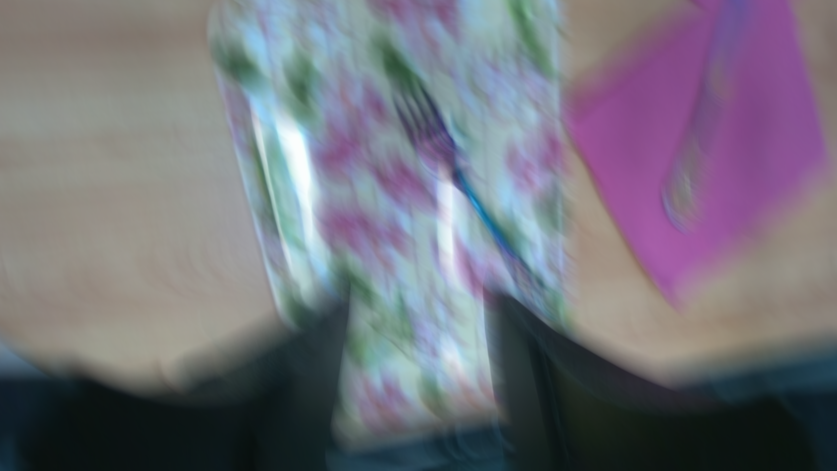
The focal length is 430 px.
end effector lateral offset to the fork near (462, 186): Right 26 mm
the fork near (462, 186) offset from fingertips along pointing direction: 143 mm
